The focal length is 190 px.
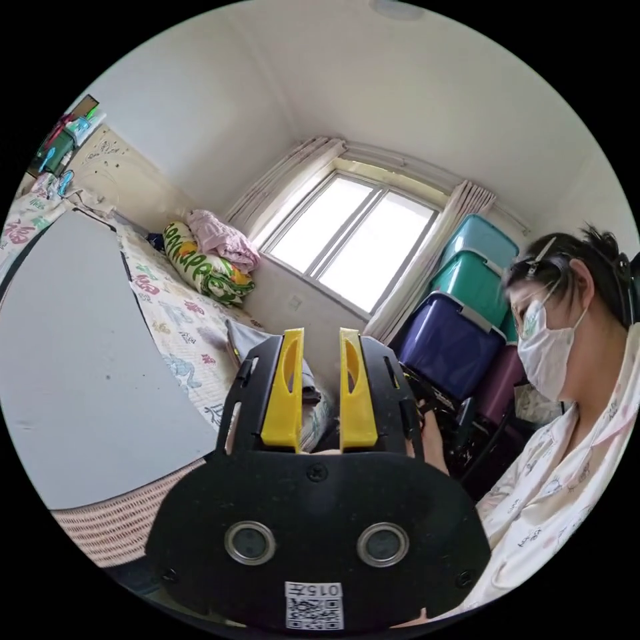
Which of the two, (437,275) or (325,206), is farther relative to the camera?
(325,206)

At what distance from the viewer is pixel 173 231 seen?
1543 mm

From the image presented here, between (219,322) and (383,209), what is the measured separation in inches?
96.21

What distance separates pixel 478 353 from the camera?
76.6cm

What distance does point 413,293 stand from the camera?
145.7 centimetres

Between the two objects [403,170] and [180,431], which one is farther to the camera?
[403,170]

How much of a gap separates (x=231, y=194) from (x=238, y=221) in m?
0.653

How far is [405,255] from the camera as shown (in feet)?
6.736

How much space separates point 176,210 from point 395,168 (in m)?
3.079

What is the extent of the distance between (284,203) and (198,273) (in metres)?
1.591

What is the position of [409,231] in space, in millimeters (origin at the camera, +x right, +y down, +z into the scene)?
(1096, -1248, 2089)

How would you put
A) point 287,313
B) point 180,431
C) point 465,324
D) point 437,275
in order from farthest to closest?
point 287,313
point 437,275
point 465,324
point 180,431

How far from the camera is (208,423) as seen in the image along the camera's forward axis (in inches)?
13.95

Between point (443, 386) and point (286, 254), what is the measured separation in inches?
93.16

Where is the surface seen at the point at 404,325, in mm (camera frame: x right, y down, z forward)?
(624, -23, 1382)

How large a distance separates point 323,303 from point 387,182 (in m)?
2.217

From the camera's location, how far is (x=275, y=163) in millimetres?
2365

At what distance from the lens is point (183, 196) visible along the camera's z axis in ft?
5.556

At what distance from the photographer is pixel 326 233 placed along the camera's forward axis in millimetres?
2325

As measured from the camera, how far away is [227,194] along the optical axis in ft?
7.249

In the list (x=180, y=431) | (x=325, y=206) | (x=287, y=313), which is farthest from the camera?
(x=325, y=206)

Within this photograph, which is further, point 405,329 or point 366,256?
point 366,256

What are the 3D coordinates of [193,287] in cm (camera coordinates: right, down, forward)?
(-116.0, -36.1, 140.1)
